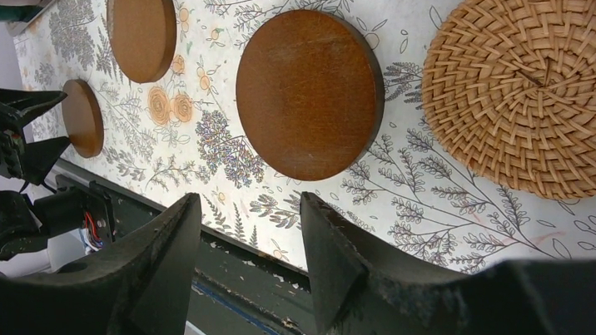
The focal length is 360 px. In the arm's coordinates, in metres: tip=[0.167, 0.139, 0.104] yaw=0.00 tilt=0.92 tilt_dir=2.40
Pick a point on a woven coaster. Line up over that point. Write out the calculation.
Woven coaster: at (512, 73)
Spot straight below the gripper: (357, 150)
Gap right in the picture ≈ 0.067 m
Gap up in the picture ≈ 0.048 m
Picture right, in the arm's axes = (cos(yaw), sin(yaw)) = (cos(0.00), sin(0.00)) = (1.000, 0.000)
Picture up, in the arm's axes = (-sin(yaw), cos(yaw)) = (0.000, 1.000)
Move = gap right × picture right + gap up × picture up = 0.067 × (1.000, 0.000) + 0.048 × (0.000, 1.000) = (0.067, 0.048) m
Goal = tip + move = (0.167, 0.139) + (0.067, 0.048) = (0.234, 0.187) m
Distance to move = √(0.067² + 0.048²) = 0.082 m
Lined up to begin with (within 0.02 m)? 0.082 ≥ 0.02, so no
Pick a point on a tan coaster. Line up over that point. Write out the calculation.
Tan coaster: at (309, 86)
Spot straight below the gripper: (357, 150)
Gap right in the picture ≈ -0.035 m
Gap up in the picture ≈ 0.035 m
Picture right, in the arm's axes = (cos(yaw), sin(yaw)) = (cos(0.00), sin(0.00)) = (1.000, 0.000)
Picture up, in the arm's axes = (-sin(yaw), cos(yaw)) = (0.000, 1.000)
Move = gap right × picture right + gap up × picture up = -0.035 × (1.000, 0.000) + 0.035 × (0.000, 1.000) = (-0.035, 0.035) m
Goal = tip + move = (0.167, 0.139) + (-0.035, 0.035) = (0.132, 0.174) m
Distance to move = √((-0.035)² + 0.035²) = 0.049 m
Lined up to begin with (within 0.02 m)? 0.049 ≥ 0.02, so no
